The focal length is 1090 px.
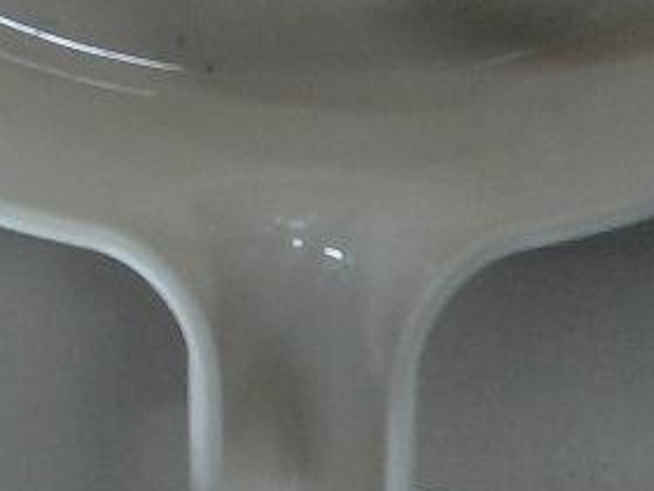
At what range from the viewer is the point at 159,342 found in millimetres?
221

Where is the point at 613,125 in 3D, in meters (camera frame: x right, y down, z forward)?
(0.042, -0.018, 0.166)

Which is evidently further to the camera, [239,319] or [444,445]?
[444,445]

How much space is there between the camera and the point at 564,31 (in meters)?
0.200

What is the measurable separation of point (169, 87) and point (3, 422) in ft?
0.269

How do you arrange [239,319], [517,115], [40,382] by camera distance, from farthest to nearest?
[40,382] > [517,115] > [239,319]

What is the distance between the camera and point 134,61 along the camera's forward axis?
0.637ft

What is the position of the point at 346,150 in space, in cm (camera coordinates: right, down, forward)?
(0.3, -1.5, 17.4)

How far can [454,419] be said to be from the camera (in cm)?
23.3

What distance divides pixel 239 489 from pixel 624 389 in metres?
0.111

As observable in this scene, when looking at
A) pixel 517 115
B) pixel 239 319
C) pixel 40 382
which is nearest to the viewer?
pixel 239 319

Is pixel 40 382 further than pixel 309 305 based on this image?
Yes

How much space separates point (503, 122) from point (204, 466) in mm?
75

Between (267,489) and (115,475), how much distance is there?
0.289 ft

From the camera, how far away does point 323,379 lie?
15.4 cm

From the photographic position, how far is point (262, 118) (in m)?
0.192

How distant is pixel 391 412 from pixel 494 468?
0.322 feet

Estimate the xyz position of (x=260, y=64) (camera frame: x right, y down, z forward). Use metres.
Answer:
(-0.012, -0.032, 0.196)

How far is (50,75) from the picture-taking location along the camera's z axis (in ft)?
0.623

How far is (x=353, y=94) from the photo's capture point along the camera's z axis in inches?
7.78

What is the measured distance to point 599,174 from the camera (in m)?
0.153

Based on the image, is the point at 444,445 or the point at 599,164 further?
the point at 444,445
